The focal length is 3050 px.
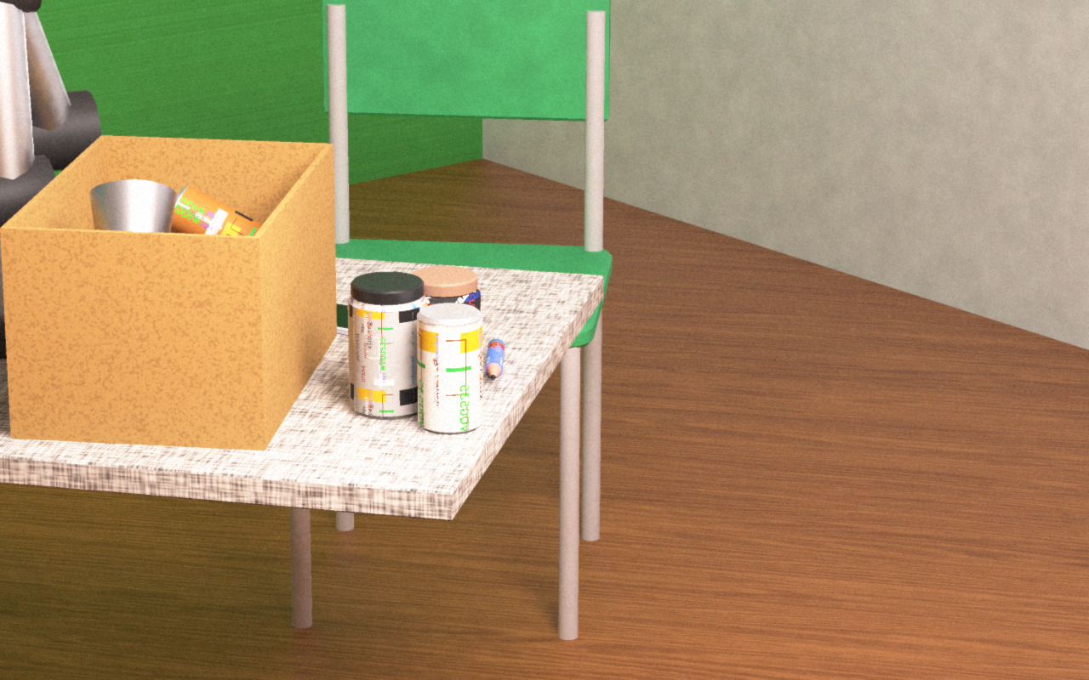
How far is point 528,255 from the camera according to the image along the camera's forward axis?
4495mm

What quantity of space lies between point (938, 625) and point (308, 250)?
1485 mm

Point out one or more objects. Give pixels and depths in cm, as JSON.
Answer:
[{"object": "can", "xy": [449, 368], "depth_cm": 305.8}, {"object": "jar", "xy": [384, 344], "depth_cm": 309.6}]

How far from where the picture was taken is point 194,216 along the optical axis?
10.550 ft

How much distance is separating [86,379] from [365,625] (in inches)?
53.96

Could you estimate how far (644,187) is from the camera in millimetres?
6456

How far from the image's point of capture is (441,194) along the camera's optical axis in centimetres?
657.9

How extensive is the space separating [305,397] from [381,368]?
12.8cm

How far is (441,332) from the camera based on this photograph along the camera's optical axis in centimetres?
304.8

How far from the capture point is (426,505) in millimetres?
2937

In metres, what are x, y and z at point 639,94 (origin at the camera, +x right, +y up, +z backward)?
(0.199, 0.516, -6.410)

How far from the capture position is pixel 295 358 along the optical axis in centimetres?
317.2

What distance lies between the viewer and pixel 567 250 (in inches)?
178.00

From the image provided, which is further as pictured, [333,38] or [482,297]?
[333,38]

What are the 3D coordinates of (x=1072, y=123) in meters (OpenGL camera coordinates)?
(0.950, 0.390, -5.491)

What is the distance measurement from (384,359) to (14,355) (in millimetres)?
371

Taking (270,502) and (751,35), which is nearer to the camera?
(270,502)

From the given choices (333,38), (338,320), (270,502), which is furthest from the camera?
(333,38)
